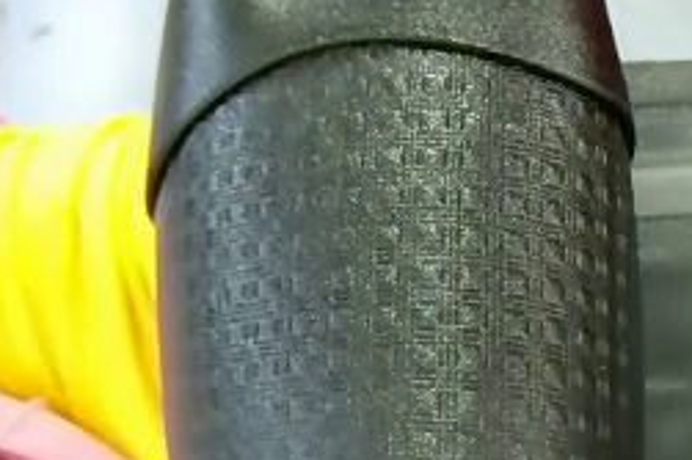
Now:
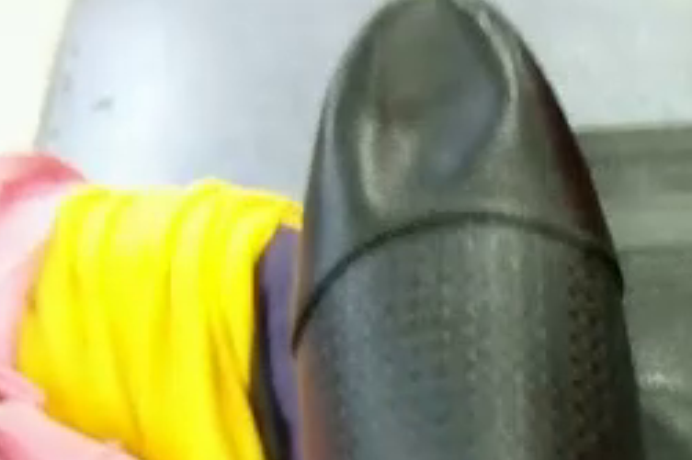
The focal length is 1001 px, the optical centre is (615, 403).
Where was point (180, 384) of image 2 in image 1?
[99, 336]
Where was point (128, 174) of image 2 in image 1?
[68, 101]
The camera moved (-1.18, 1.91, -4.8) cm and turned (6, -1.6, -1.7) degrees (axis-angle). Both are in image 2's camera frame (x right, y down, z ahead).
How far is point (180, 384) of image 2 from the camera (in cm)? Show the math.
Same point in image 1: (99, 336)
Lens distortion: too large to triangulate
Depth ~ 56.3 cm
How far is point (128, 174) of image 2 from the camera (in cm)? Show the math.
Same point in image 1: (68, 101)
Lens distortion: too large to triangulate
Depth ~ 144.0 cm
